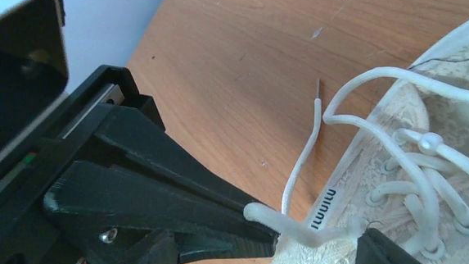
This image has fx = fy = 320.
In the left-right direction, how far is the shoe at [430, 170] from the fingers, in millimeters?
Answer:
Right by 66 mm
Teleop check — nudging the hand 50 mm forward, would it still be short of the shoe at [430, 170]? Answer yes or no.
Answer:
No
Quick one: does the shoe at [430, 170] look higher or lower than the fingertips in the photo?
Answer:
Higher
